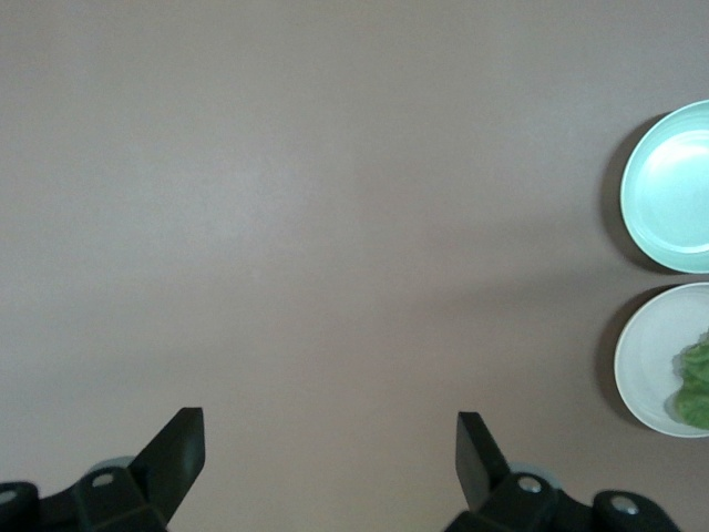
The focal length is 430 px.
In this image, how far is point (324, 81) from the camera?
0.519m

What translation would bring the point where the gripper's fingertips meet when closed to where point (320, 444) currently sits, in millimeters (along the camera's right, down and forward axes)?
(-40, 175, 420)

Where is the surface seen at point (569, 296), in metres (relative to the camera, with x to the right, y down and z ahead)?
(0.269, 0.033, 0.542)

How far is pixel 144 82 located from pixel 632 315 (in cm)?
67.8

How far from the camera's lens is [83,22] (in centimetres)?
52.2

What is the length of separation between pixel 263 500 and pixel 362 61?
0.597 m

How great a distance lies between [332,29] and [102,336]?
0.496 metres

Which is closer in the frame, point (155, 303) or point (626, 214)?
point (626, 214)

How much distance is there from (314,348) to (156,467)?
451mm

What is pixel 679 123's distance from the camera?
497 mm

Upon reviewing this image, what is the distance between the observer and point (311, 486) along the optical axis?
593 millimetres

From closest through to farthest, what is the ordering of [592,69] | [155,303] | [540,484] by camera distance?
[540,484], [592,69], [155,303]

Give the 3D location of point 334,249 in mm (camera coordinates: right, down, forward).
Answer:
(-30, -26, 546)

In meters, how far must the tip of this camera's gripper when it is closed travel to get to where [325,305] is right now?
0.394

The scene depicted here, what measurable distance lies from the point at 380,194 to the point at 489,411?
31.9 centimetres

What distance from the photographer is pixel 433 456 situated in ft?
1.899

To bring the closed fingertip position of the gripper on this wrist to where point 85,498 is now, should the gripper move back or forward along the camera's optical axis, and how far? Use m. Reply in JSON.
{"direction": "back", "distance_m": 0.064}

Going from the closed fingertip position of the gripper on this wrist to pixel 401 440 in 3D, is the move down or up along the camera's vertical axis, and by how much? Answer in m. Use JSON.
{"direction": "down", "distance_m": 0.167}

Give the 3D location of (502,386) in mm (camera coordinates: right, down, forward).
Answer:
(189, 151, 561)

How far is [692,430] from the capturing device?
537 millimetres

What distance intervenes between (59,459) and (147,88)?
52.6cm

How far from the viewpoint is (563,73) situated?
1.659 feet

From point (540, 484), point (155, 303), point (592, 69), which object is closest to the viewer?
point (540, 484)

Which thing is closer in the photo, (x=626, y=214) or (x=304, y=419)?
(x=626, y=214)

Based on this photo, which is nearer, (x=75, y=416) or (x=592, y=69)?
(x=592, y=69)

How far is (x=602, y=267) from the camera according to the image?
535 millimetres

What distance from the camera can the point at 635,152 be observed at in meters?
0.491
